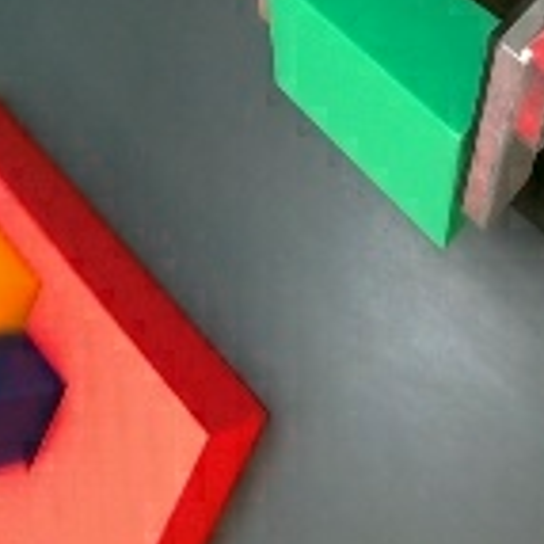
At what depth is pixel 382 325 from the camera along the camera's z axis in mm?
260

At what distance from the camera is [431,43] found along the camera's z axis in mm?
136

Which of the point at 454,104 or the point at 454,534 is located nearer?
the point at 454,104

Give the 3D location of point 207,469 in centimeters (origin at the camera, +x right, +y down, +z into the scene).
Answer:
(-2.5, 5.9, 25.1)

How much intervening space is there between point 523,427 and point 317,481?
9.1 centimetres

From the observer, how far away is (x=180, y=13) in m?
0.314

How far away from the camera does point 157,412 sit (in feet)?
0.805

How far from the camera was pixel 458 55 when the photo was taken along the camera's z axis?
13.3 cm

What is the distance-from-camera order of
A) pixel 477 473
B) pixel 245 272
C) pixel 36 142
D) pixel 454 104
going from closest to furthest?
pixel 454 104 < pixel 477 473 < pixel 245 272 < pixel 36 142

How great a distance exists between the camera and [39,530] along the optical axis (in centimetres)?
26.9

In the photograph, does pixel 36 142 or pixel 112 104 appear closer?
pixel 112 104

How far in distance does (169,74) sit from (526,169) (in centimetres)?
22.7

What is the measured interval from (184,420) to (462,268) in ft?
0.398

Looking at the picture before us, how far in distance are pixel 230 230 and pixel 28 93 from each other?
0.150 metres

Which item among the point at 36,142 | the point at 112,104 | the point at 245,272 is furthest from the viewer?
the point at 36,142

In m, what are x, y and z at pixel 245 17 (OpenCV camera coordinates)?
(-0.013, -0.096, 0.297)

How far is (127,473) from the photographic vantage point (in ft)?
0.822

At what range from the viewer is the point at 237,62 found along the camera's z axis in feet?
0.976

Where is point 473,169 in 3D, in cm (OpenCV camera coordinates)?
(4.5, -1.7, 12.7)

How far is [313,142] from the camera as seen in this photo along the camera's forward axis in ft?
0.911

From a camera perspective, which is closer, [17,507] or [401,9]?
[401,9]

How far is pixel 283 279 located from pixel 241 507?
0.268 feet
